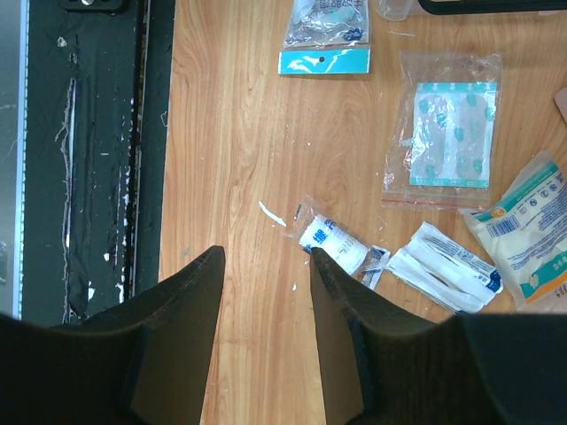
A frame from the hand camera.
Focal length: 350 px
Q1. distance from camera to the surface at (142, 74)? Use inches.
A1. Approximately 13.7 in.

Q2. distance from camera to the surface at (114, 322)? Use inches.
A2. Approximately 2.8 in.

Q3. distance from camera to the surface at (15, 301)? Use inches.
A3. Approximately 14.6 in.

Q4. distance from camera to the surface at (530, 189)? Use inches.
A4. Approximately 10.4 in.

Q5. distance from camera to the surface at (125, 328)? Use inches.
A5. Approximately 2.5 in.

